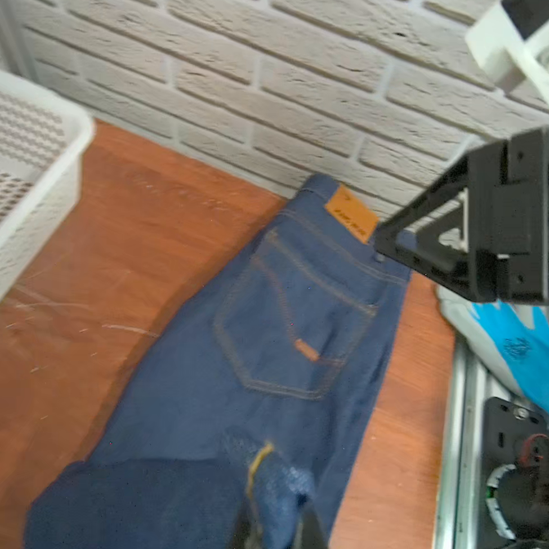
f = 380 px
**Question:** At a 0.32 m opening, is the back pocket too wide for the gripper fingers? True or false?
**Answer:** False.

**Question:** With respect to the jeans seen at (266,361), what is the relative position of the back pocket seen at (292,326) along the camera's left/right, up/down and forward/back axes? Use metres.
**Answer:** 0.030 to the right; 0.033 up; 0.022 forward

